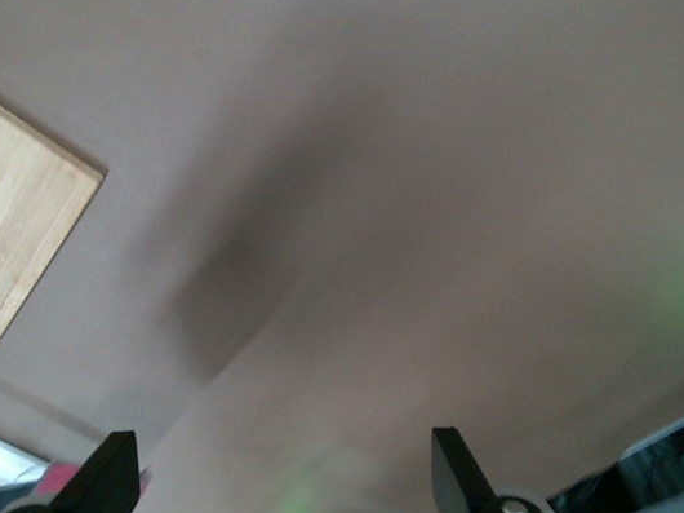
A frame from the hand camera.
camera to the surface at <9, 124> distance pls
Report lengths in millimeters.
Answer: I'd estimate 494 millimeters.
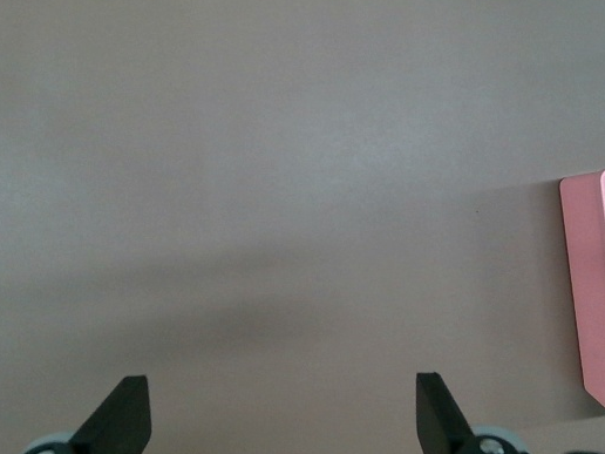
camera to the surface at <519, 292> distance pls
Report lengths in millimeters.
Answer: I'd estimate 612 millimeters.
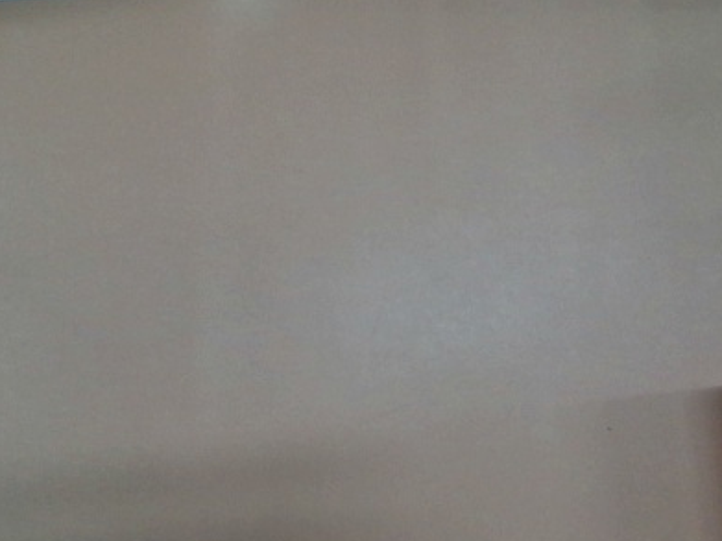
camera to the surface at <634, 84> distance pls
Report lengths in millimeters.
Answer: I'd estimate 662 millimeters.
